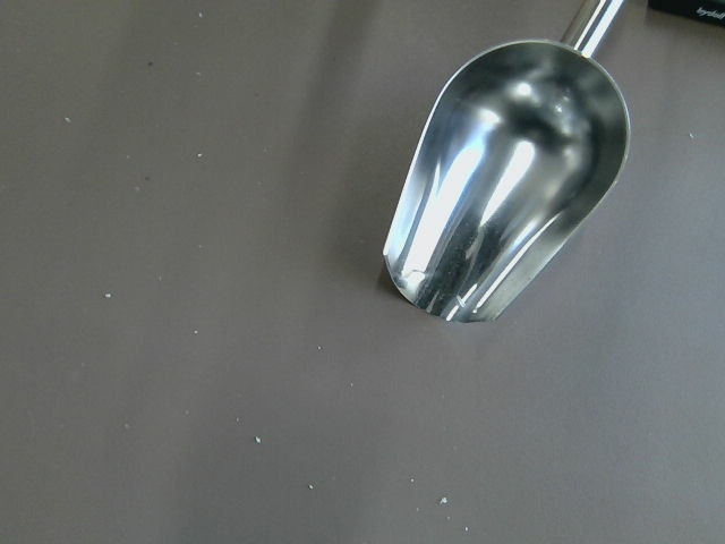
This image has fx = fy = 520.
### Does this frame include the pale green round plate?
Nope

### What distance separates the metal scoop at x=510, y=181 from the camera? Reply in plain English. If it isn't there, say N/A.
Maybe 277 millimeters.

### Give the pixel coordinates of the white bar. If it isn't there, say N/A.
N/A

